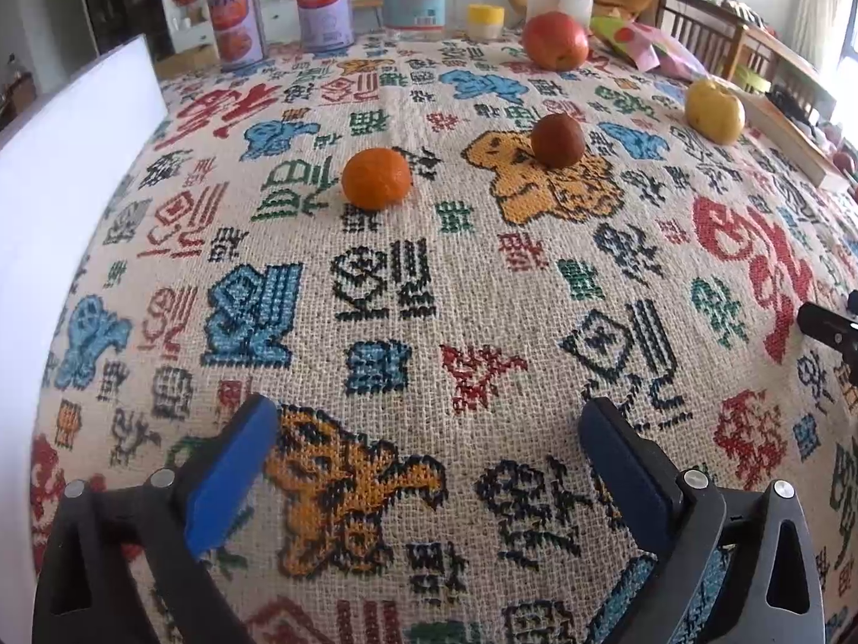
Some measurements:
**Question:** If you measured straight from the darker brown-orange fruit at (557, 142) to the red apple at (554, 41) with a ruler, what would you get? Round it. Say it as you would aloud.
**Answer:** Seven inches

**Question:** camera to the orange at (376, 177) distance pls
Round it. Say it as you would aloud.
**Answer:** Six inches

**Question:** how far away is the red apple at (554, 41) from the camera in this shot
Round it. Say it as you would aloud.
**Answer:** Eleven inches

